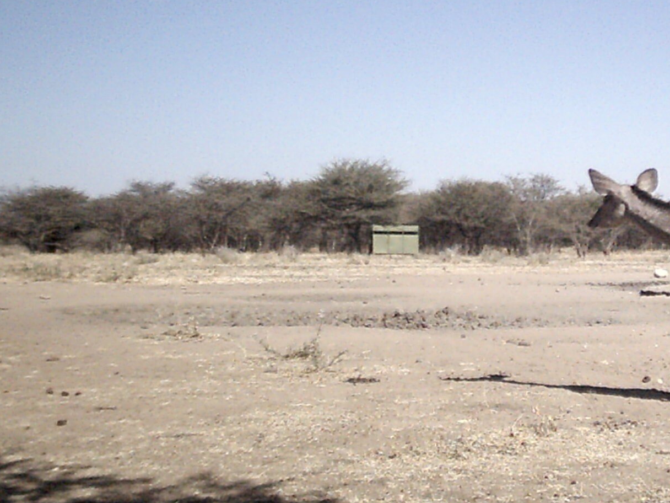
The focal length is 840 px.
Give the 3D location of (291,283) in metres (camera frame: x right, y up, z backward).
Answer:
(-1.41, -1.06, -29.47)

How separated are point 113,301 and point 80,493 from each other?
16.6m

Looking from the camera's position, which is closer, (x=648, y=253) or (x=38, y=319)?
(x=38, y=319)

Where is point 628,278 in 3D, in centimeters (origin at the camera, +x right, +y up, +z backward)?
(1128, -109, -3123)

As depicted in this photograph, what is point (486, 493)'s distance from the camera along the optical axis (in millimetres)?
5524

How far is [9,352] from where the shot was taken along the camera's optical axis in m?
12.9

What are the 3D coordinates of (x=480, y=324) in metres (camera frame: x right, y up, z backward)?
(2.98, -1.48, -17.04)

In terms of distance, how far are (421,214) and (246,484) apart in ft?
201

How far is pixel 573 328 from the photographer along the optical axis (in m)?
16.2

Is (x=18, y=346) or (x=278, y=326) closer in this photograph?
(x=18, y=346)

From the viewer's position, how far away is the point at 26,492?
5.90 meters

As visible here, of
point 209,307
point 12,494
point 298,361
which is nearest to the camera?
point 12,494

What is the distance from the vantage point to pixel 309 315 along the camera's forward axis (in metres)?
18.8

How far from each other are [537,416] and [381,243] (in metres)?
48.4

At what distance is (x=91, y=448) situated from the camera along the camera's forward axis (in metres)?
7.07

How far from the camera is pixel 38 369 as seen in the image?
11.4 m

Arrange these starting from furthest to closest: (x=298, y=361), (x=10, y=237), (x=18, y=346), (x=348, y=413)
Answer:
(x=10, y=237) → (x=18, y=346) → (x=298, y=361) → (x=348, y=413)

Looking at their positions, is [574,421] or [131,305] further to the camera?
[131,305]

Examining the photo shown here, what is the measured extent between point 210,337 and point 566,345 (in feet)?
19.3

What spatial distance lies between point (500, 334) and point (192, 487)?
1010 centimetres

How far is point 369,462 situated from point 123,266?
3153 centimetres

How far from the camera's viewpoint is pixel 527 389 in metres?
9.54

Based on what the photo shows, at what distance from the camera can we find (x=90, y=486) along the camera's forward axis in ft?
19.7
